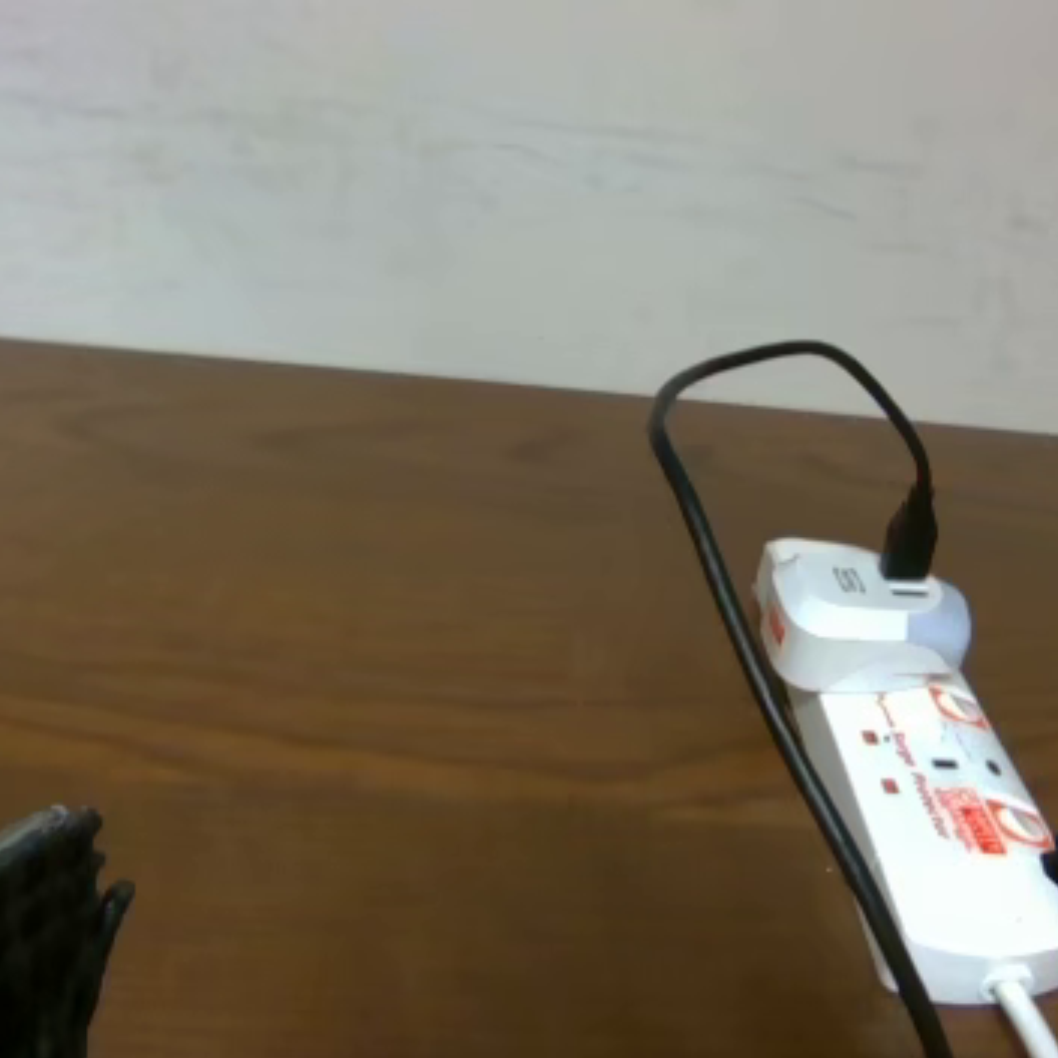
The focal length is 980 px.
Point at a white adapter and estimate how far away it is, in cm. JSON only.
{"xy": [864, 635], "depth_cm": 34.2}
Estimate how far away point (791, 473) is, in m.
0.553
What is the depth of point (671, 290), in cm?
58.8
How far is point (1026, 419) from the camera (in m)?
0.641
